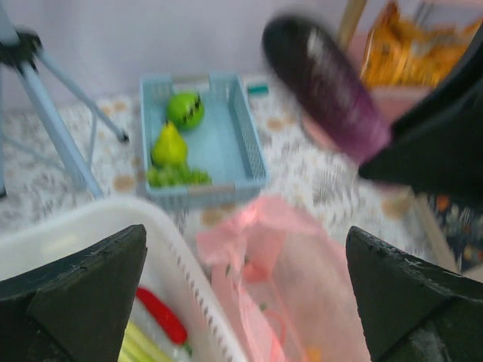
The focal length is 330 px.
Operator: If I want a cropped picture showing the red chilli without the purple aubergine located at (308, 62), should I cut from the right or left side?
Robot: Right
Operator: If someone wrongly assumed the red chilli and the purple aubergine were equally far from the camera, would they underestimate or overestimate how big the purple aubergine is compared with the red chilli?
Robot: Overestimate
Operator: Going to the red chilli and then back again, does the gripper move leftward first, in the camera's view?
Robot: Yes
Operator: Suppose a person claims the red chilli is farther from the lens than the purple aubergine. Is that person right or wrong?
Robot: Right
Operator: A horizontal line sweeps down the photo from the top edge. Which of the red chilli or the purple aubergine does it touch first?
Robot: The purple aubergine
